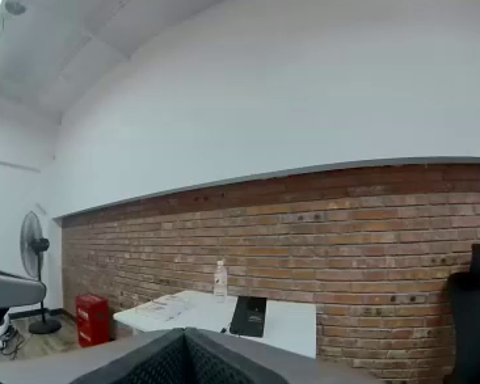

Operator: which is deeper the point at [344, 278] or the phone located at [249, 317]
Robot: point at [344, 278]
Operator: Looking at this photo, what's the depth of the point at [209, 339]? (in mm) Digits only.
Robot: 83
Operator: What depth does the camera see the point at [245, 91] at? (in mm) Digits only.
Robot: 1215
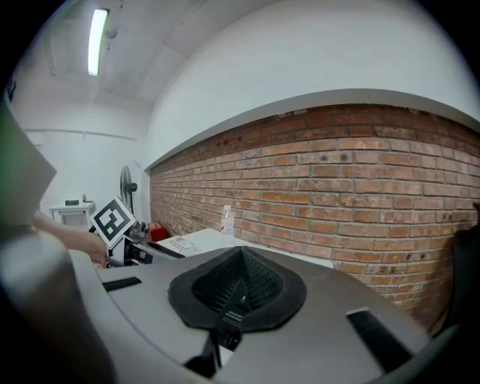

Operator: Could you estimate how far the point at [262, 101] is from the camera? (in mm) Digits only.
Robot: 425
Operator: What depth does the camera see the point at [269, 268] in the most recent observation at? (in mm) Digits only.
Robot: 70
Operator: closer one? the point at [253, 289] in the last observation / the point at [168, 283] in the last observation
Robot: point at [168, 283] in the last observation
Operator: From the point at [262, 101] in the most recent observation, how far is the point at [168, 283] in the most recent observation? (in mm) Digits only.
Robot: 605
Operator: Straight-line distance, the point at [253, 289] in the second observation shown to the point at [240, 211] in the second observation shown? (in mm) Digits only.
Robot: 592
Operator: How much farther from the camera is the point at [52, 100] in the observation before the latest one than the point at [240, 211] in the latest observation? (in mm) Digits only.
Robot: 1450
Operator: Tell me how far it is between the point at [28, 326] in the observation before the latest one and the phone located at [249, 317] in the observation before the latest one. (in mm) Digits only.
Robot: 2811
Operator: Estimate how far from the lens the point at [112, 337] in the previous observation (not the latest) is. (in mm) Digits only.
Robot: 1306
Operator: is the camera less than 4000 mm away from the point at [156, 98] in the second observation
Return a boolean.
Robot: True
